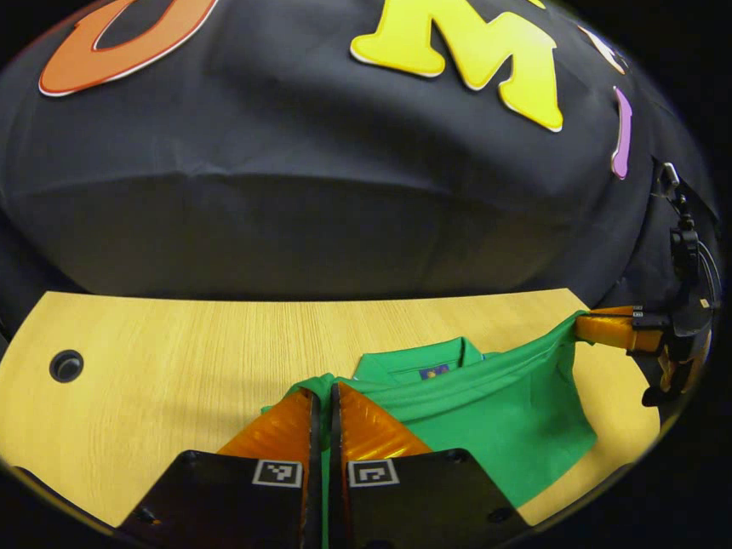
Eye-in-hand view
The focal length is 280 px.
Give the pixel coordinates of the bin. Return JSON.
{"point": null}
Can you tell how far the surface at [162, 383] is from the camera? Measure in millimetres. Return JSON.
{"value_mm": 183}
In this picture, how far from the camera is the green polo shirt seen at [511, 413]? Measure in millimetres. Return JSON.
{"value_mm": 228}
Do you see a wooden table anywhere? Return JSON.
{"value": true}
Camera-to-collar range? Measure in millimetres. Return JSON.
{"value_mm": 278}
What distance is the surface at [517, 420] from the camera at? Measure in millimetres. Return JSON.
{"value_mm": 219}
